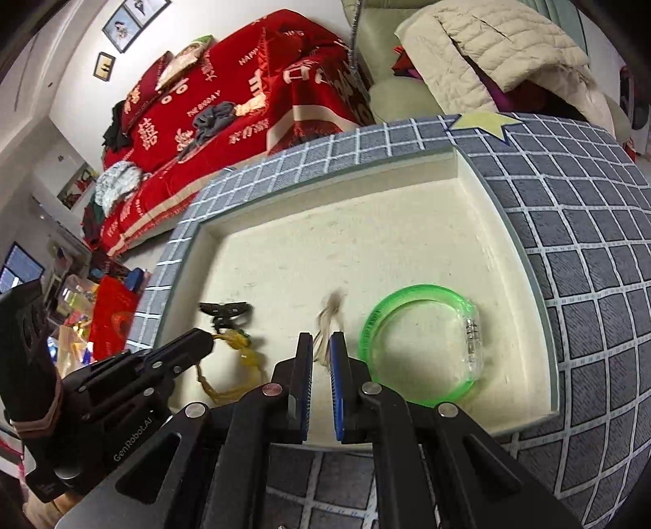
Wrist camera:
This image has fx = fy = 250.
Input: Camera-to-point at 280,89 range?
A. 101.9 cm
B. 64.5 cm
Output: B
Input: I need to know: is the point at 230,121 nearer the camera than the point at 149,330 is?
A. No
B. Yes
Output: A
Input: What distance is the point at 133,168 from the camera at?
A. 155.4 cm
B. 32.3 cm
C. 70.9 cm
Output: A
